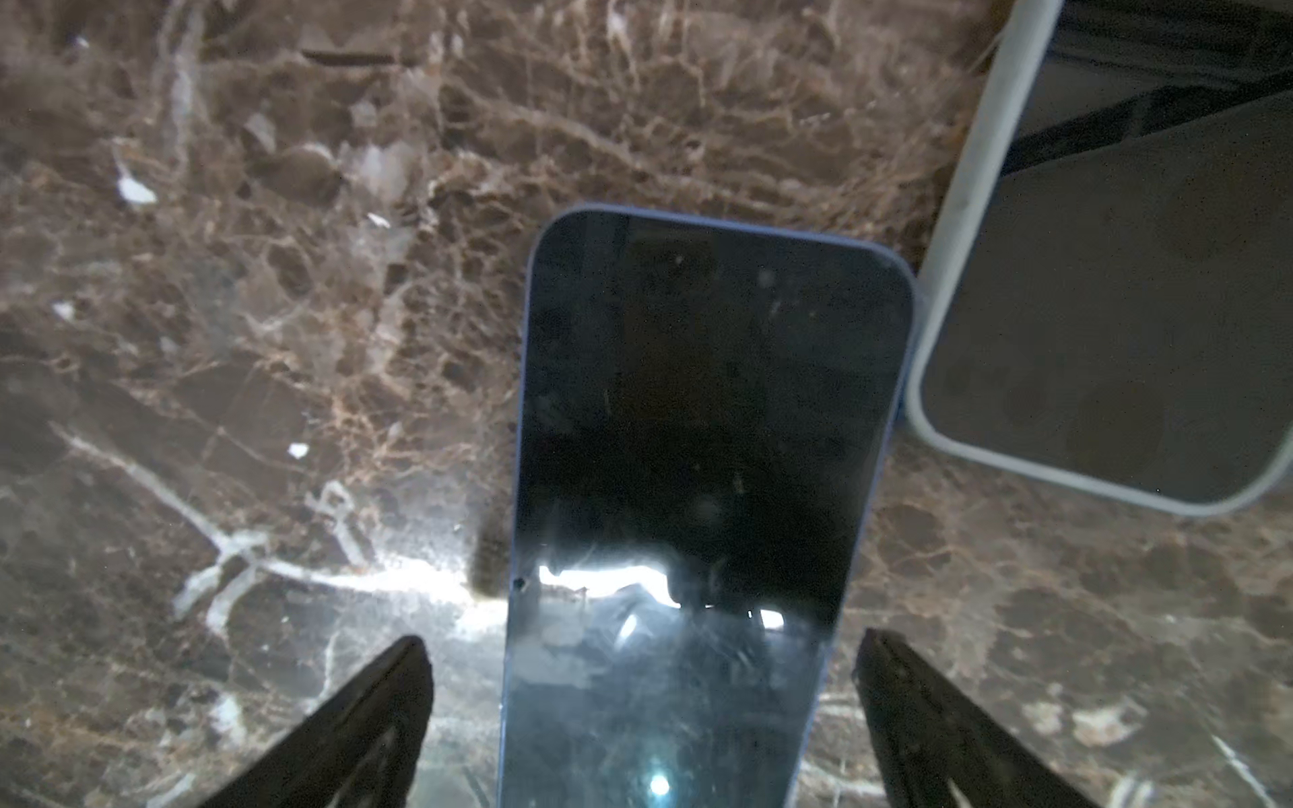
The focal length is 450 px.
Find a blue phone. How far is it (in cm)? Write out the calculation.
Location: (700, 433)
Endpoints: (515, 504), (862, 526)
Size in the image = √((862 - 515)² + (526 - 504)²) = 348 px
Physical size ≈ 7.1 cm
Depth = focal length · physical size / size in the image = 450 · 7.1 / 348 = 9.2 cm
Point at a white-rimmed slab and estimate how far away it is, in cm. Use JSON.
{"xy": [1118, 314], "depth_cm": 8.2}
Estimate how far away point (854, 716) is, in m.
0.11
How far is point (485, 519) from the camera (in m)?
0.10
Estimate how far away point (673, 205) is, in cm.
8.8
